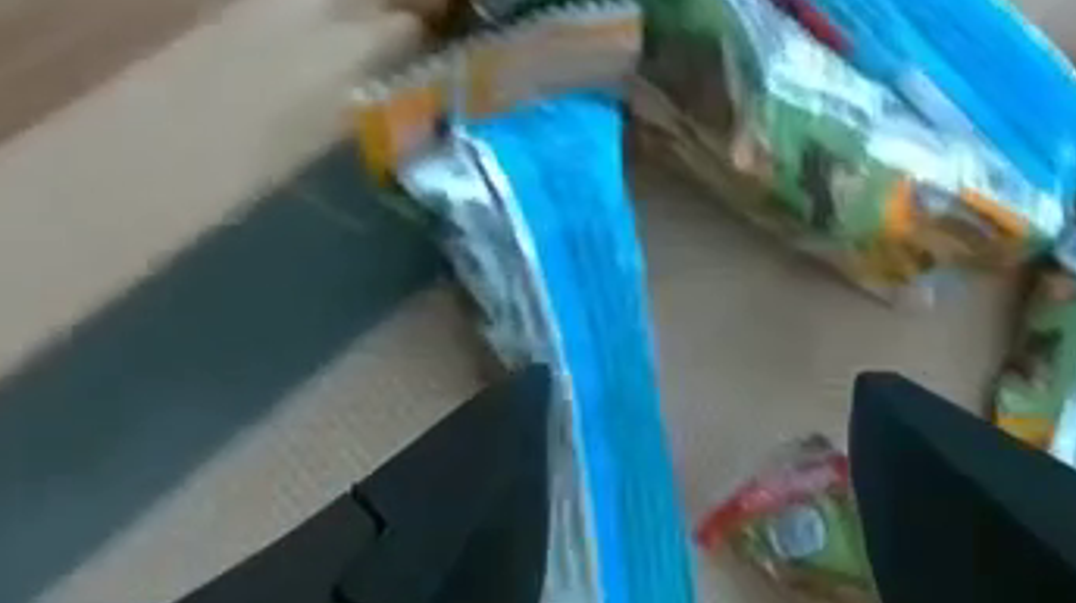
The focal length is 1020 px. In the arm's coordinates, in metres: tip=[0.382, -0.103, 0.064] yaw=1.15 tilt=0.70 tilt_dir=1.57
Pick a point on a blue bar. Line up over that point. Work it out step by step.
Blue bar: at (595, 329)
Spot straight below the gripper: (573, 377)
Offset right in the image ≈ 0.004 m
Offset up in the image ≈ 0.006 m
Image right, in the arm's axes = (cos(yaw), sin(yaw)) = (cos(1.15), sin(1.15)) = (0.408, 0.913)
Image up, in the arm's axes = (-sin(yaw), cos(yaw)) = (-0.913, 0.408)
Move = offset right × image right + offset up × image up = 0.004 × (0.408, 0.913) + 0.006 × (-0.913, 0.408) = (-0.004, 0.006) m
Target = tip + move = (0.382, -0.103) + (-0.004, 0.006) = (0.378, -0.097) m
Distance to move = √((-0.004)² + 0.006²) = 0.007 m
Already lined up (within 0.02 m)? 0.007 < 0.02, so yes
